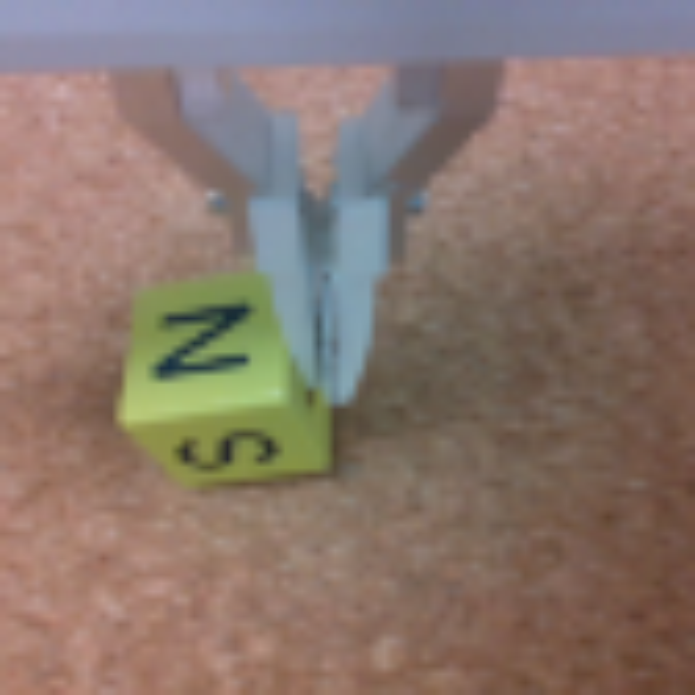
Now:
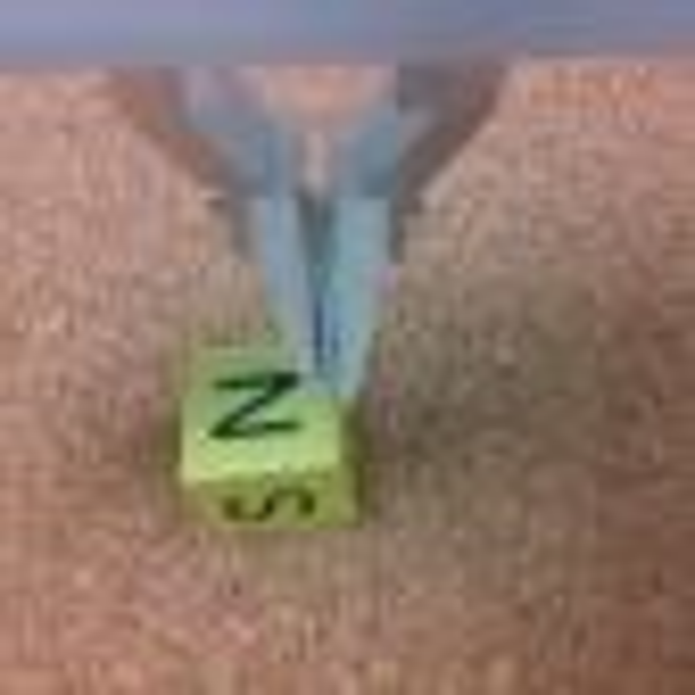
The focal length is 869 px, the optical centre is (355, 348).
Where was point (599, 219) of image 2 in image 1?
[530, 169]
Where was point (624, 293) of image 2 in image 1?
[551, 248]
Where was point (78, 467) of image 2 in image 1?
out of view
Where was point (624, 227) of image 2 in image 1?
[555, 178]
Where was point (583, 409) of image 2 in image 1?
[499, 370]
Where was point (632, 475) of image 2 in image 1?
[547, 440]
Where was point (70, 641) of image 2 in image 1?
out of view
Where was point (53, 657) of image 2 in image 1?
out of view
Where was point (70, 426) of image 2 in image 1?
out of view
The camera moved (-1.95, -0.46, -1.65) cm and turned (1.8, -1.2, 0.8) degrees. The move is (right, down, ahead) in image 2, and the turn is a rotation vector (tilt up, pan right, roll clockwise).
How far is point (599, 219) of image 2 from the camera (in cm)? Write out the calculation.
In image 1: (530, 169)
Lens distortion: small
Corrected for the turn = (530, 169) rotated by (-1.8, 1.2, -0.8) degrees = (546, 194)
Parallax in x = 546 - 599 = -53 px
Pixels from centre = 546 - 355 = 191 px
Depth = (focal length * move right - pixels from centre * move ahead) / parallax = (869 * (-1.95) - 191 * (-1.65)) / (-53) = (-1694.55 - (-315.15)) / (-53) = -1379.4 / (-53) = 26.0 cm
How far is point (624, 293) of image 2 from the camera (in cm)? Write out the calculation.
In image 1: (551, 248)
Lens distortion: small
Corrected for the turn = (551, 248) rotated by (-1.8, 1.2, -0.8) degrees = (568, 272)
Parallax in x = 568 - 624 = -56 px
Pixels from centre = 568 - 355 = 213 px
Depth = (focal length * move right - pixels from centre * move ahead) / parallax = (869 * (-1.95) - 213 * (-1.65)) / (-56) = (-1694.55 - (-351.45)) / (-56) = -1343.1 / (-56) = 24.0 cm
